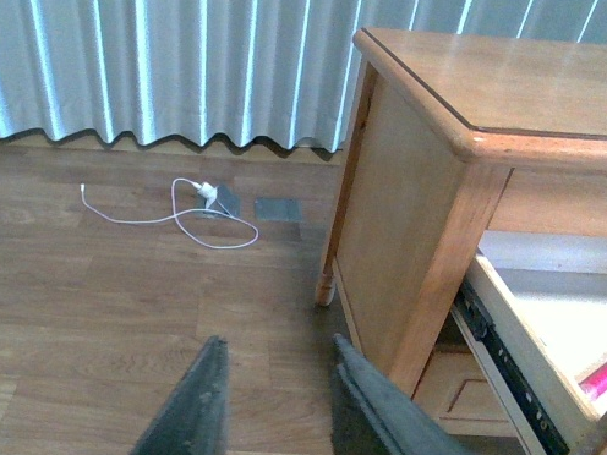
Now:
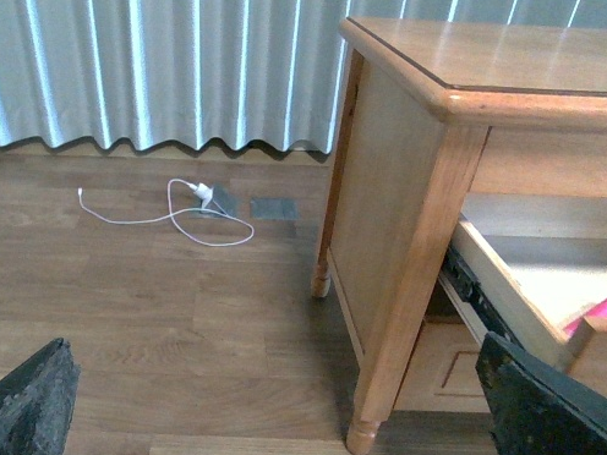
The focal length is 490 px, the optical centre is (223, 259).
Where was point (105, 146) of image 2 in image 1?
[108, 139]
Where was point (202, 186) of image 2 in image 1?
[206, 185]
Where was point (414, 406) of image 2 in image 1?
hidden
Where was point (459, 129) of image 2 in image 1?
[481, 169]
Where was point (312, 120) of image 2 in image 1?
[318, 118]
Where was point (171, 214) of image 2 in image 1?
[175, 214]
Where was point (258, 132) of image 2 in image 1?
[263, 129]
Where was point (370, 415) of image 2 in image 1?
hidden
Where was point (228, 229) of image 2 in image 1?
[232, 231]
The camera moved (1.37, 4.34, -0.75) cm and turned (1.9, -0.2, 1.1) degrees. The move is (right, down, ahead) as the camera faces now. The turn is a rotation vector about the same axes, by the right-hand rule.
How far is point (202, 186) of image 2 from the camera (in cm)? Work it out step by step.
In image 1: (206, 185)
Lens distortion: small
Without the rotation = (206, 185) rotated by (-1.9, 0.2, -1.1) degrees = (207, 202)
Disparity in y = 202 − 186 = 16 px
Pixels from centre = 202 − 259 = -57 px
Depth = (focal length × move down − pixels from centre × move ahead) ÷ disparity = (490 × 4.34 − (-57) × (-0.75)) ÷ 16 = (2126.6 − 42.75) ÷ 16 = 2083.85 ÷ 16 = 130.2 cm
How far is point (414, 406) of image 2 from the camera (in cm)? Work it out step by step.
In image 1: hidden, so can't triangulate
Depth by eye ≈ 60.9 cm
